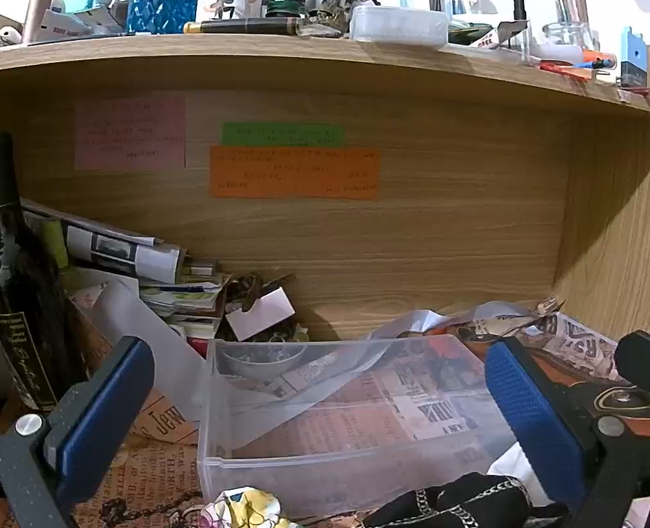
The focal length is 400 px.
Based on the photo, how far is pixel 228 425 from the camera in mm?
343

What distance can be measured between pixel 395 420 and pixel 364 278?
197 mm

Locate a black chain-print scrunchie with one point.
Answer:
(449, 518)

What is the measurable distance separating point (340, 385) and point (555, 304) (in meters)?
0.377

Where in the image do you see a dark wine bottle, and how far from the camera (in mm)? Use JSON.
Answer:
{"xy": [19, 282], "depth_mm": 227}

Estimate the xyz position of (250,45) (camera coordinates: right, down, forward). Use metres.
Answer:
(-0.046, -0.134, 0.217)

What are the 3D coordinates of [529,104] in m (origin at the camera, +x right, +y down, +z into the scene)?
(0.244, -0.182, 0.396)

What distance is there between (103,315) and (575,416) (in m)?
0.341

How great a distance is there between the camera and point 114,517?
0.226 m

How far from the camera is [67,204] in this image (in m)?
0.414

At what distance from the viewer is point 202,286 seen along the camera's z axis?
38.4cm

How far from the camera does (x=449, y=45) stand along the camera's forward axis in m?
0.245

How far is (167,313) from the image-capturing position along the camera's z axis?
13.99 inches

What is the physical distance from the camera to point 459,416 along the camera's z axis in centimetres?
37.9

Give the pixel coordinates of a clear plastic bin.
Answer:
(352, 463)

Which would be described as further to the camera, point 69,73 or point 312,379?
point 312,379

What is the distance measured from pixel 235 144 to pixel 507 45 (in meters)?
0.309

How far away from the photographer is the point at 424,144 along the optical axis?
470 millimetres

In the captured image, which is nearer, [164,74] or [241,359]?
[164,74]

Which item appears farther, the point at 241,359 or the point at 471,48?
the point at 241,359
